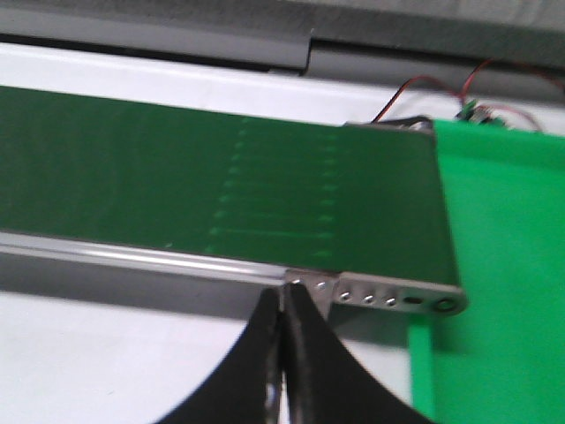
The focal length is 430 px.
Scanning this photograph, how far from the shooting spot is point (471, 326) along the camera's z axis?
0.323 metres

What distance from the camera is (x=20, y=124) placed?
348mm

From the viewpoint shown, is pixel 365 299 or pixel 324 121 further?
pixel 324 121

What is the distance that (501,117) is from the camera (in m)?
0.513

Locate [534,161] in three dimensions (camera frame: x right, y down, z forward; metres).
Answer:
(0.259, -0.041, 0.446)

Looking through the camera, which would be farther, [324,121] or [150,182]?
[324,121]

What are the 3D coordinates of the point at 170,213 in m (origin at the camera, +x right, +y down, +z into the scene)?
(-0.074, 0.008, 0.295)

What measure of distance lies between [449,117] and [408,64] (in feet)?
0.278

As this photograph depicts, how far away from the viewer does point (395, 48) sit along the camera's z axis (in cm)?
50.5

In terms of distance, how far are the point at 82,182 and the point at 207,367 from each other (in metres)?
0.156

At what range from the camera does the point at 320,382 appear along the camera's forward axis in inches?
2.76

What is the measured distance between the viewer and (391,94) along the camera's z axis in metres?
0.532

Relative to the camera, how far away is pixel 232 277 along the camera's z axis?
280mm

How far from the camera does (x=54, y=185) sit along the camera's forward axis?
0.306 meters

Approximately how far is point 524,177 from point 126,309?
1.290ft

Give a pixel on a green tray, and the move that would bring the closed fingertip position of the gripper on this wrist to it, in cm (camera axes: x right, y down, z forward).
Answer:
[503, 266], offset (18.2, 2.1, 24.6)

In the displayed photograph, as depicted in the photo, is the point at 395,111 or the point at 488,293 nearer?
the point at 488,293

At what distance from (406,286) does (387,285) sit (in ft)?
0.038
